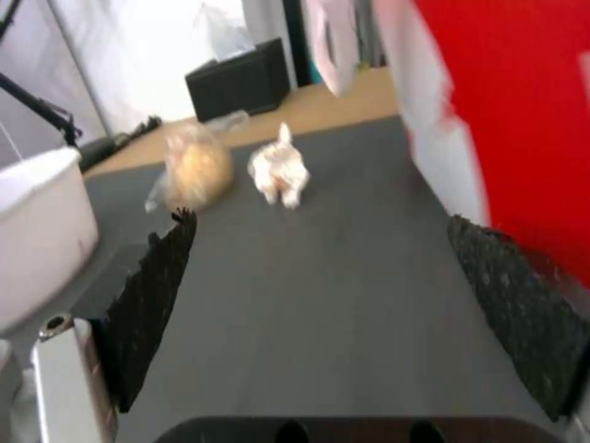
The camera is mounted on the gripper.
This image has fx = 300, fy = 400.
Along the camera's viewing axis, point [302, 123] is 0.525 m out.
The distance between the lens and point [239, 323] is 0.238 m.
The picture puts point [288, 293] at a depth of 0.249 m.
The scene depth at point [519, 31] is 0.098 m.
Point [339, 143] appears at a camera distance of 0.422 m.
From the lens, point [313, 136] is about 0.464 m away.
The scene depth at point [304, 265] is 0.266 m.
